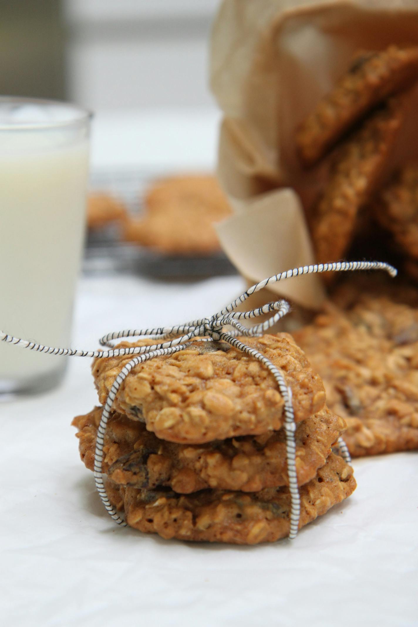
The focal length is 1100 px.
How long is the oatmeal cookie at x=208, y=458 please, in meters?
0.070 m

